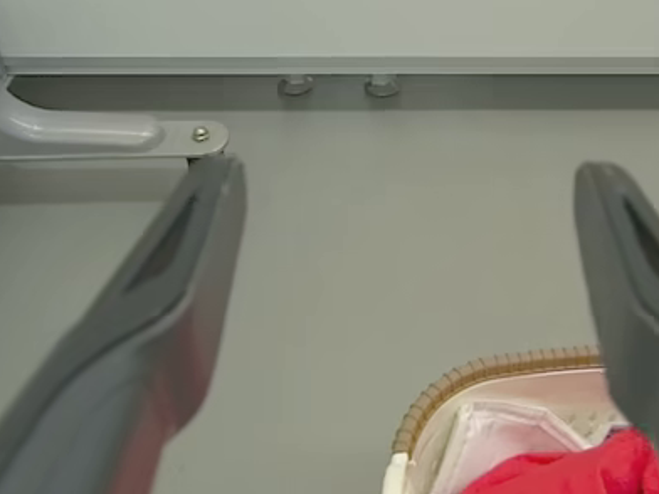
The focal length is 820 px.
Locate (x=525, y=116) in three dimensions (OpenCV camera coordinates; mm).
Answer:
(229, -153, 921)

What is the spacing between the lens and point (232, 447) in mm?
646

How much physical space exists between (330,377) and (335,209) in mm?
205

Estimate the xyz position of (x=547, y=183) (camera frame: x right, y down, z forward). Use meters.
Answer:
(0.231, -0.069, 0.839)

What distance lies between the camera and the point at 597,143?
87.4 centimetres

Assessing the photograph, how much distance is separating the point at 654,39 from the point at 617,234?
0.827 metres

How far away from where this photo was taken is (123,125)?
0.793m

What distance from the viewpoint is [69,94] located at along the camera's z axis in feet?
3.078

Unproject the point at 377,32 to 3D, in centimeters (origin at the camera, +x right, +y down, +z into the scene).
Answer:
(5.3, -22.7, 84.2)

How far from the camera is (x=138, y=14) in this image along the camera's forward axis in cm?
84.1

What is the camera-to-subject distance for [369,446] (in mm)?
637

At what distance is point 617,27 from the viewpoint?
0.826 meters

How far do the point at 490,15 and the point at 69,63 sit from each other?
0.450 m

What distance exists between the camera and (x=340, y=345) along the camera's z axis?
2.328 ft

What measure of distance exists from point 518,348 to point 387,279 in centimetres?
13.8

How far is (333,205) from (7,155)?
0.314m

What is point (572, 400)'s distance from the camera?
1.668 ft

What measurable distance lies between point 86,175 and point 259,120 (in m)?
0.200
